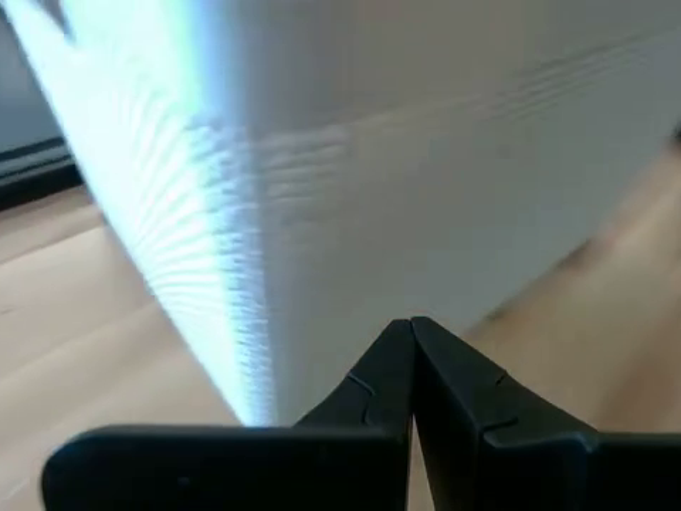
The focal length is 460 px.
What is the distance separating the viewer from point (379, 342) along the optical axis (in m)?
0.086

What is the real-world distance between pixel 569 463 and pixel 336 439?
2.1cm

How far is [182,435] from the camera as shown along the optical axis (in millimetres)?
35

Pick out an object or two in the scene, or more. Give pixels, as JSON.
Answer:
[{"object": "basket wall", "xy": [373, 156]}]

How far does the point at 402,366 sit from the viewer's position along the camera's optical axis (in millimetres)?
77

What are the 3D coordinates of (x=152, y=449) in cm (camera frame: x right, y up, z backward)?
(-1.4, -1.4, -3.4)

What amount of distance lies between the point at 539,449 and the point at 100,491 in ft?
0.126

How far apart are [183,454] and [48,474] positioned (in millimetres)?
11

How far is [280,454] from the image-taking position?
0.034 metres

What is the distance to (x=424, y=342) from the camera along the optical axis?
88 millimetres

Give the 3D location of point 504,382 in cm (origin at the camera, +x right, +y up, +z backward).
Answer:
(2.6, -2.0, -7.0)

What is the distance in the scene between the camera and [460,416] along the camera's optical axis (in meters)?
0.064

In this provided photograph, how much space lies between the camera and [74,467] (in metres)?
0.035

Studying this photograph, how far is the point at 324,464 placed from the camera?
3.4 centimetres
